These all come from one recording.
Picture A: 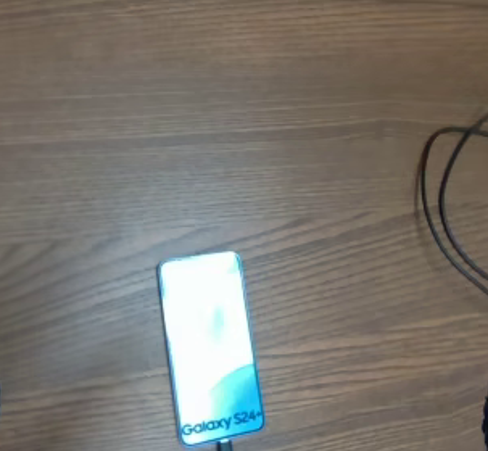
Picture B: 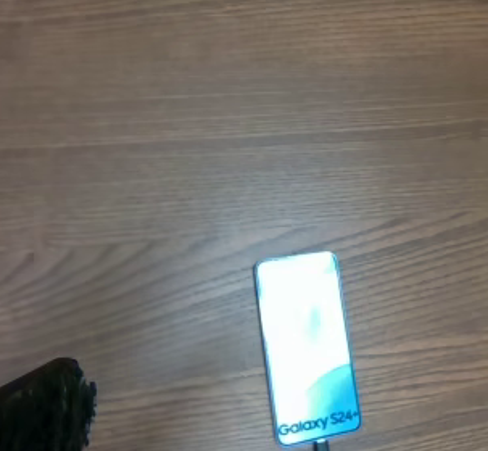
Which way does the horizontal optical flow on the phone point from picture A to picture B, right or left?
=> right
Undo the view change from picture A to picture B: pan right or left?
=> right
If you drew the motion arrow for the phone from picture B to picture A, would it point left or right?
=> left
